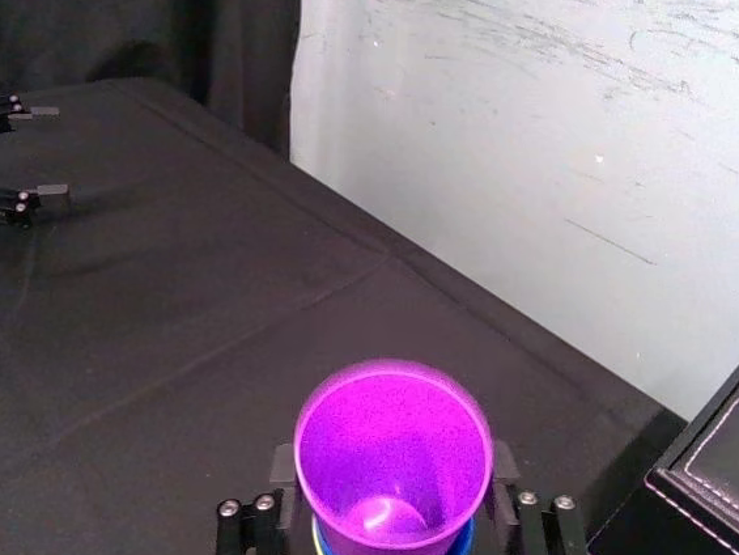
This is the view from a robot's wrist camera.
- Is it the purple cup seen at x=394, y=447 or the point at x=620, y=414 that's farther from the camera?
(A) the point at x=620, y=414 (B) the purple cup seen at x=394, y=447
- A
- Depth check: is the point at x=399, y=203 in front of the point at x=107, y=426 from the camera's point of view?
(A) Yes (B) No
- B
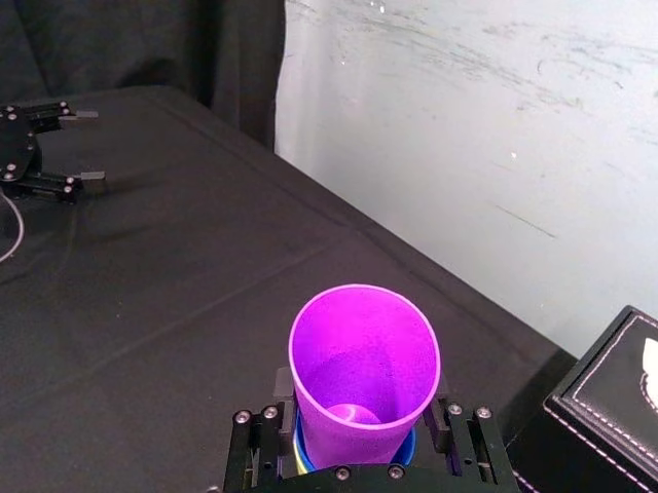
- Is it the point at x=427, y=280 or the point at x=176, y=187 that's farther from the camera?
(A) the point at x=427, y=280 (B) the point at x=176, y=187
- B
- Depth check: is the black tissue box seen at x=608, y=411 in front of the purple cup seen at x=361, y=354 from the camera's point of view?
(A) Yes (B) No
- B
